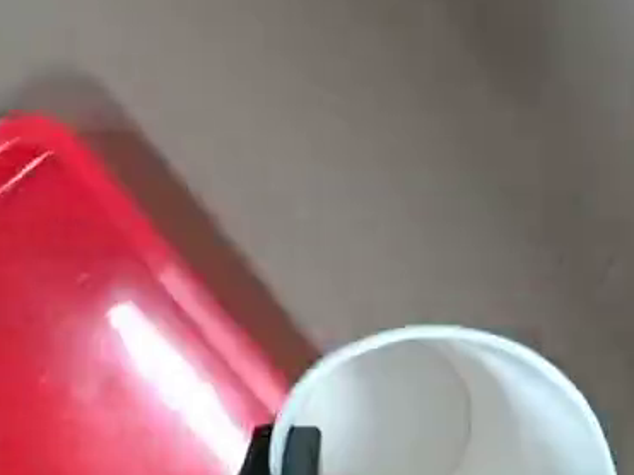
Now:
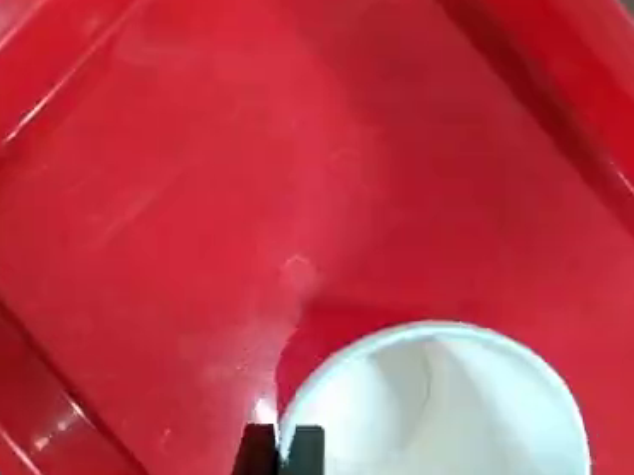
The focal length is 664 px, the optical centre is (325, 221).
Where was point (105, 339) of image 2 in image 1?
out of view
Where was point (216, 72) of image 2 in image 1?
[9, 270]
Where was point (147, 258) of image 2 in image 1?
out of view
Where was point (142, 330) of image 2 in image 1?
out of view
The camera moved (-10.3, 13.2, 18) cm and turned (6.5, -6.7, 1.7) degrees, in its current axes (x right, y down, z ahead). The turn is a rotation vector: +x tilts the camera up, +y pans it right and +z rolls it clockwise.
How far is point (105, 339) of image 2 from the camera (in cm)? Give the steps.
Match in image 1: out of view, so can't triangulate
Depth ≈ 25.1 cm
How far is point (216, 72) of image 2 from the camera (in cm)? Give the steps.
Match in image 1: (9, 270)
Lens distortion: small
Corrected for the turn = (9, 270) rotated by (-6.5, 6.7, -1.7) degrees = (98, 351)
Disparity in y = 351 - 72 = 279 px
Pixels from centre = 351 - 221 = 130 px
Depth = (focal length × move down - pixels from centre × move ahead) / disparity = (664 × 13.2 - 130 × 18) / 279 = (8764.8 - 2340) / 279 = 6424.8 / 279 = 23.0 cm
